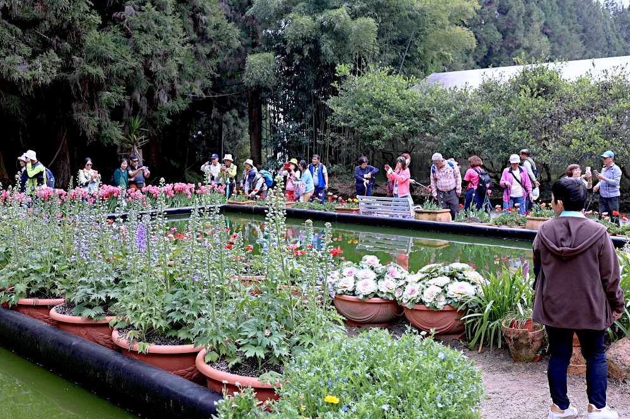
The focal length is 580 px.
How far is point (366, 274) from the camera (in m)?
4.617
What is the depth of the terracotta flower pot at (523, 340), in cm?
387.9
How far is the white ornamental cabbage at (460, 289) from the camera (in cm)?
423.8
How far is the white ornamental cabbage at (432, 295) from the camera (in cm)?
421.5
